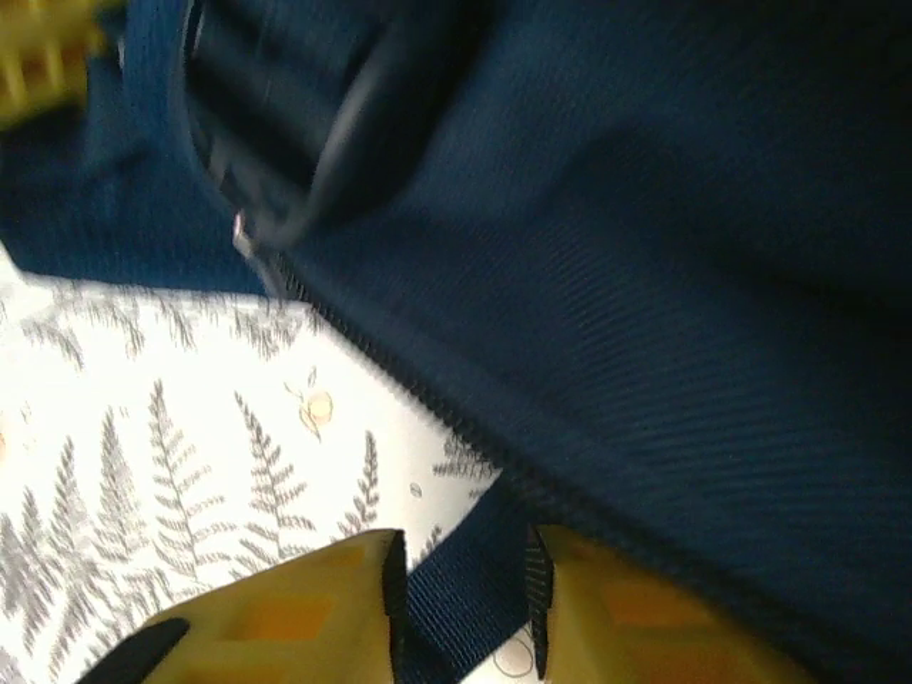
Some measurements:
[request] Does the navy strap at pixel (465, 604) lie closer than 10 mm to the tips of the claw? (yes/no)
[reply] no
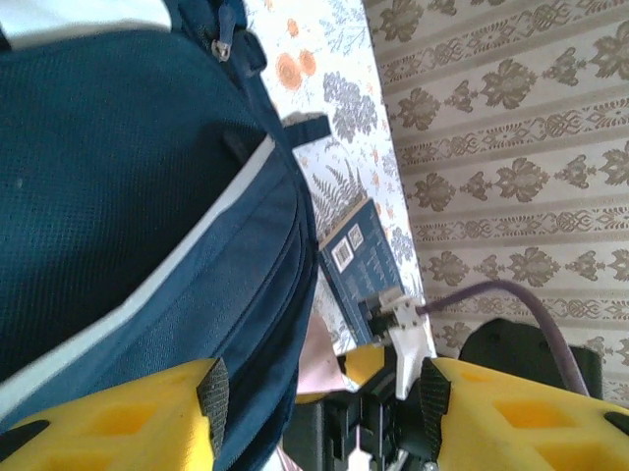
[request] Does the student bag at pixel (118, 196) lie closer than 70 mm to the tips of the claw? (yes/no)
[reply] no
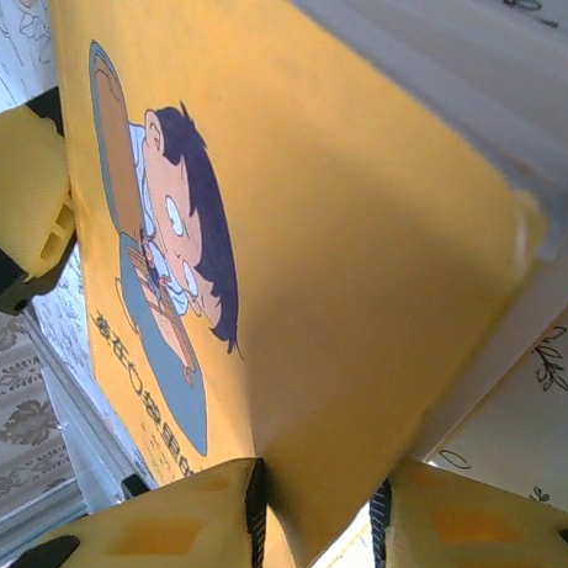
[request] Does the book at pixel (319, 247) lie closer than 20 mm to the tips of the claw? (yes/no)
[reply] no
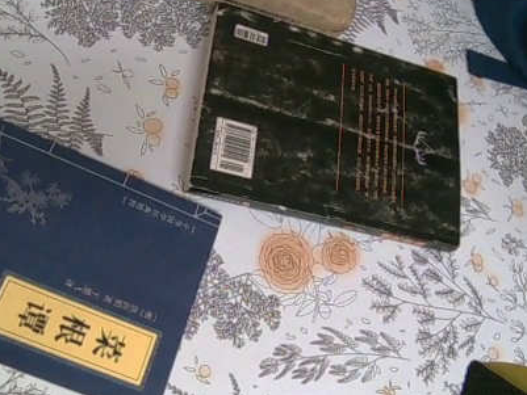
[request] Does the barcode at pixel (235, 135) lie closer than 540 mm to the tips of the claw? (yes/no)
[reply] yes
